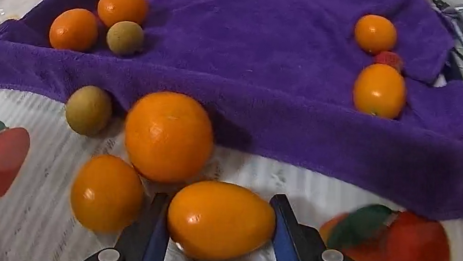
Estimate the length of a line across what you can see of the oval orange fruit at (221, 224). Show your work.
Actual size ≈ 3.0 cm
Edge pixels: (221, 181), (221, 260)
Size in pixels = 260 − 181 = 79 px
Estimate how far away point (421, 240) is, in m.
0.112
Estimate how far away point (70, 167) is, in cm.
14.3
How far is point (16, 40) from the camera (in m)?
0.170
